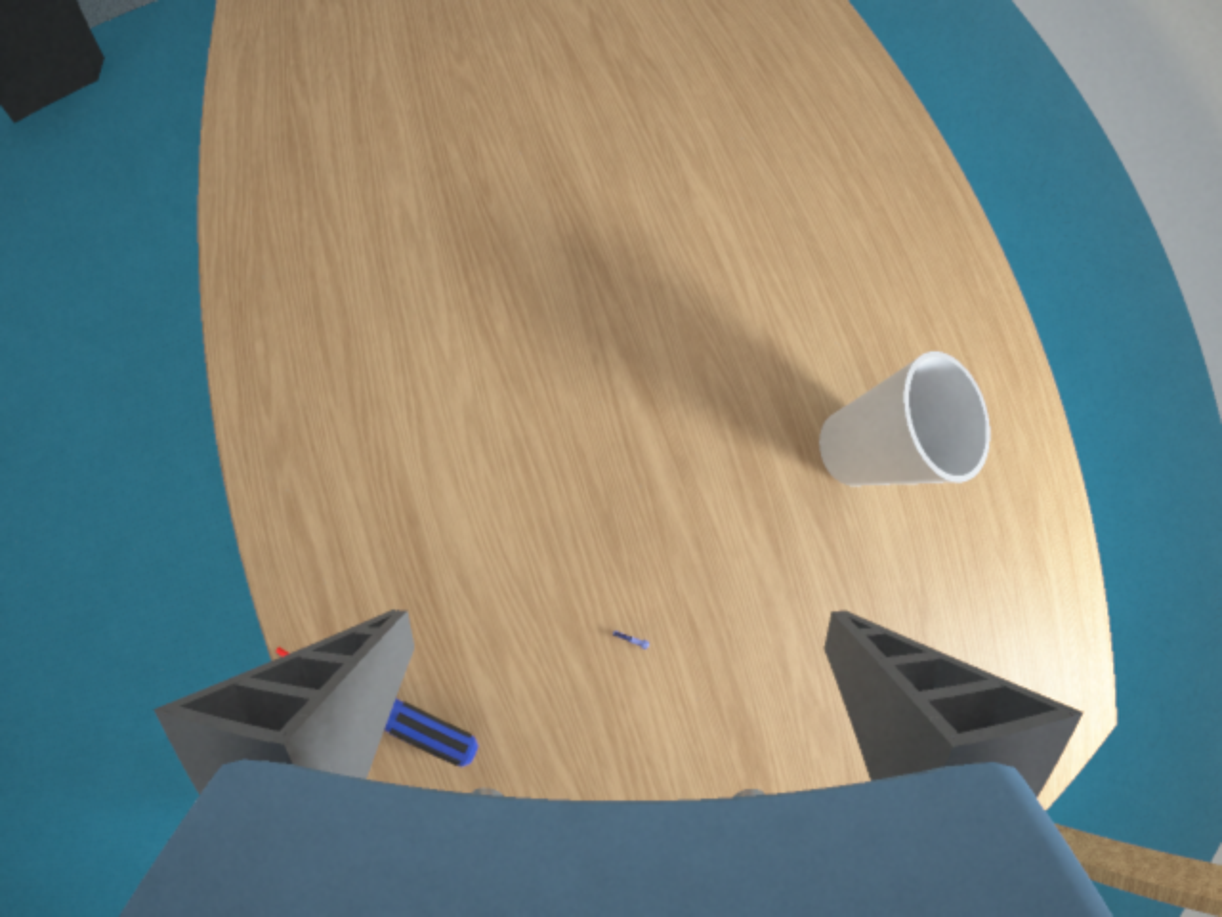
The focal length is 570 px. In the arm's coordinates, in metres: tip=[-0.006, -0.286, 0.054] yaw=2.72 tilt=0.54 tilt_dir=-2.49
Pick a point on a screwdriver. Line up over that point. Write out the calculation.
Screwdriver: at (426, 732)
Going straight down, the gripper lands at: (536, 599)
Error right in the picture ≈ -0.053 m
Error up in the picture ≈ -0.061 m
Picture right, in the arm's axes = (cos(yaw), sin(yaw)) = (cos(2.72), sin(2.72)) = (-0.912, 0.409)
Picture up, in the arm's axes = (-sin(yaw), cos(yaw)) = (-0.409, -0.912)
Move = error right × picture right + error up × picture up = -0.053 × (-0.912, 0.409) + (-0.061) × (-0.409, -0.912) = (0.073, 0.034) m
Goal = tip + move = (-0.006, -0.286) + (0.073, 0.034) = (0.067, -0.252) m
Distance to move = √(0.073² + 0.034²) = 0.081 m
Lined up already (within 0.02 m)? 0.081 ≥ 0.02, so no
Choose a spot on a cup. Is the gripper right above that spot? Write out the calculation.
Cup: at (888, 438)
Going straight down, the gripper lands at: (536, 599)
Error right in the picture ≈ 0.159 m
Error up in the picture ≈ 0.075 m
Picture right, in the arm's axes = (cos(yaw), sin(yaw)) = (cos(2.72), sin(2.72)) = (-0.912, 0.409)
Picture up, in the arm's axes = (-sin(yaw), cos(yaw)) = (-0.409, -0.912)
Move = error right × picture right + error up × picture up = 0.159 × (-0.912, 0.409) + 0.075 × (-0.409, -0.912) = (-0.176, -0.003) m
Goal = tip + move = (-0.006, -0.286) + (-0.176, -0.003) = (-0.182, -0.289) m
Distance to move = √((-0.176)² + (-0.003)²) = 0.176 m
Lined up (within 0.02 m)? 0.176 ≥ 0.02, so no
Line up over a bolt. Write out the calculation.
Bolt: at (631, 639)
Going straight down, the gripper lands at: (536, 599)
Error right in the picture ≈ 0.047 m
Error up in the picture ≈ -0.019 m
Picture right, in the arm's axes = (cos(yaw), sin(yaw)) = (cos(2.72), sin(2.72)) = (-0.912, 0.409)
Picture up, in the arm's axes = (-sin(yaw), cos(yaw)) = (-0.409, -0.912)
Move = error right × picture right + error up × picture up = 0.047 × (-0.912, 0.409) + (-0.019) × (-0.409, -0.912) = (-0.035, 0.037) m
Goal = tip + move = (-0.006, -0.286) + (-0.035, 0.037) = (-0.041, -0.249) m
Distance to move = √((-0.035)² + 0.037²) = 0.051 m
Lined up already (within 0.02 m)? 0.051 ≥ 0.02, so no
